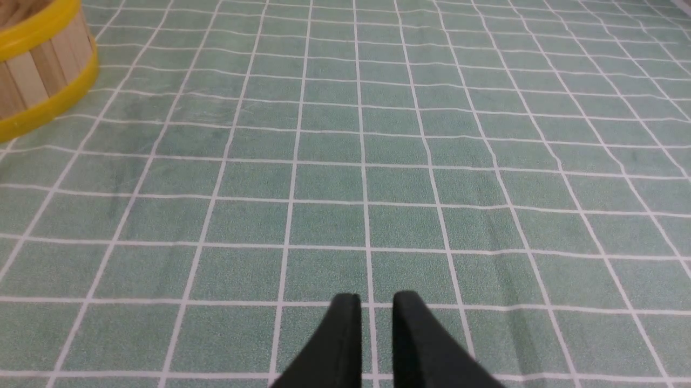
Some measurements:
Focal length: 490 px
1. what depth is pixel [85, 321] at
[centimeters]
24.1 centimeters
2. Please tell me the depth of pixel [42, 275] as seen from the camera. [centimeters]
25.9 centimeters
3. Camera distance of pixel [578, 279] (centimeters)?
28.3 centimeters
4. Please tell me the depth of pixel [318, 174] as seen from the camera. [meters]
0.338 meters
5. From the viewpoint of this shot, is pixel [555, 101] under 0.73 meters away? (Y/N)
Y
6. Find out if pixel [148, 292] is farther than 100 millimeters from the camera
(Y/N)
Y
